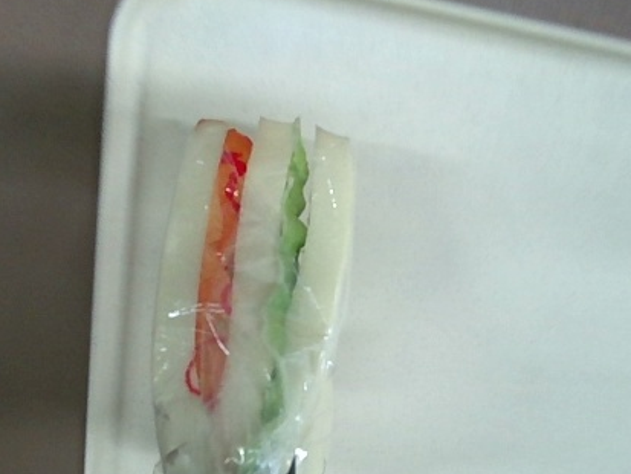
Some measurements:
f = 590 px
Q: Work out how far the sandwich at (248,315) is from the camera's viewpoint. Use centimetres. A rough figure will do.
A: 14
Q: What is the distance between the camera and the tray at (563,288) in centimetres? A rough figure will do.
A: 25
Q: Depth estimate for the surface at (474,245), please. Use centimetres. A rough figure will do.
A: 25
